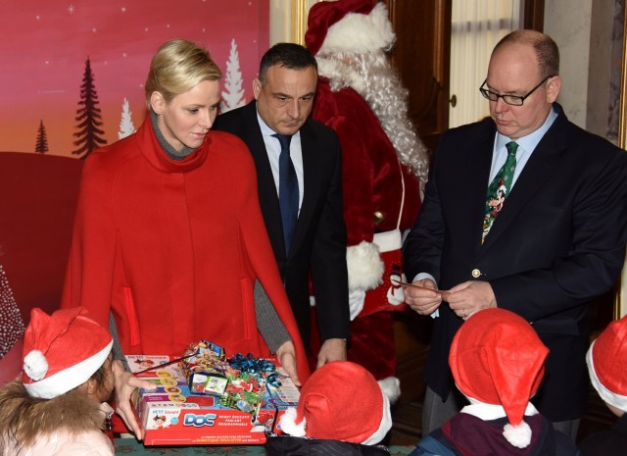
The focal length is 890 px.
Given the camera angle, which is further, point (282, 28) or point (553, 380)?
point (282, 28)

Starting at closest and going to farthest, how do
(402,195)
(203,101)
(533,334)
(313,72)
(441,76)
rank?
(533,334) < (203,101) < (313,72) < (402,195) < (441,76)

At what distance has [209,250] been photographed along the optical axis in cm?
292

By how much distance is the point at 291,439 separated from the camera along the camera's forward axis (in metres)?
2.07

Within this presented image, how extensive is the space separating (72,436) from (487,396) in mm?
952

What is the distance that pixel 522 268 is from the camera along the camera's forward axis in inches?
119

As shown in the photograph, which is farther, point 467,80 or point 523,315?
point 467,80

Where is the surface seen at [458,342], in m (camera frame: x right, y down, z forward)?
(0.35, 0.28, 2.15)

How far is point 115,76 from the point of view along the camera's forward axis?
3.94 metres

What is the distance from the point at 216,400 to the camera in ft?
7.86

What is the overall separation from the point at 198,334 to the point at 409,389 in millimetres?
2935

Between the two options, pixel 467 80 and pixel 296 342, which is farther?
pixel 467 80

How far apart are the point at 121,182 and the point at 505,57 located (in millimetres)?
1340

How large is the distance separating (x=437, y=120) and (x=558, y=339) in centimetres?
291

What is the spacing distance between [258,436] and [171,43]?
1240 mm

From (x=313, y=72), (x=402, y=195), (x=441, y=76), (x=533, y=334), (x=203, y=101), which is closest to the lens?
(x=533, y=334)

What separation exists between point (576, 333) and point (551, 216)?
424 millimetres

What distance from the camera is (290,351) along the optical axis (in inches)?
118

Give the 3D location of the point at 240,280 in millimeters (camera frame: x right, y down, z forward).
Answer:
(-247, 179, 3004)

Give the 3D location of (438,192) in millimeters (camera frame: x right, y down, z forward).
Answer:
(465, -131, 3309)

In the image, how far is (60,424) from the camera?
200 cm

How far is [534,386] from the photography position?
2.09 meters

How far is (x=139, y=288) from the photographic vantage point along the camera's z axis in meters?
2.83
